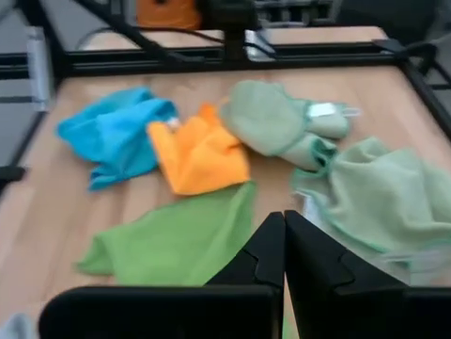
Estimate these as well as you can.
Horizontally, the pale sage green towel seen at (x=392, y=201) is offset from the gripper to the right.
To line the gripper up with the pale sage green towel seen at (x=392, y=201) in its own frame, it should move 16.6 cm right and 11.6 cm down.
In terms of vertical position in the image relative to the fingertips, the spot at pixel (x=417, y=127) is further up.
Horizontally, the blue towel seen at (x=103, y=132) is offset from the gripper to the left.
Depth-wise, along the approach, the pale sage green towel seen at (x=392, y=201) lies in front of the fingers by 25.1 cm.
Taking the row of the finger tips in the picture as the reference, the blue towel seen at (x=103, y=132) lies above it.
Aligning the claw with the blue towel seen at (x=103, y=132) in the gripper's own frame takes 23.8 cm left and 5.1 cm down.
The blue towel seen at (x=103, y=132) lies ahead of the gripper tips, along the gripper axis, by 35.7 cm.
